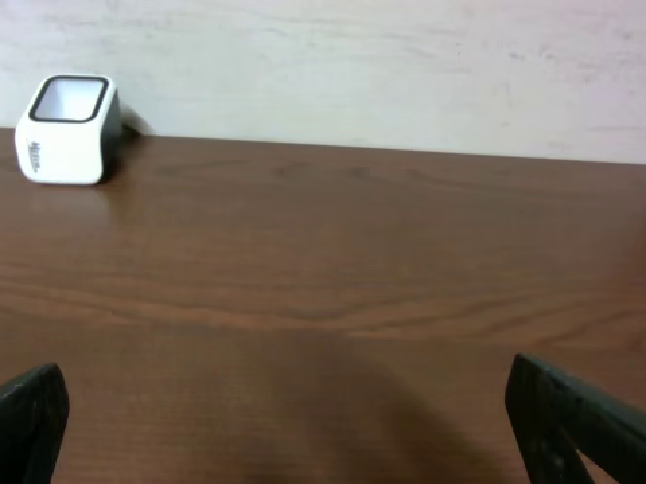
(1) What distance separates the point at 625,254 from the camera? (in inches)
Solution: Roughly 17.2 in from the viewpoint.
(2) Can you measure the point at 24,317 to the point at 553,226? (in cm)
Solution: 48.5 cm or so.
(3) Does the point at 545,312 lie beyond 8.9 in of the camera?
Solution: Yes.
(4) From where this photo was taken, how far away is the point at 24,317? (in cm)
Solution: I'd estimate 29.3 cm.
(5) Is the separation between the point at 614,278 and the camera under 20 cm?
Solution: No.
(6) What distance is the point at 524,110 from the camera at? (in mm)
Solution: The depth is 572 mm.
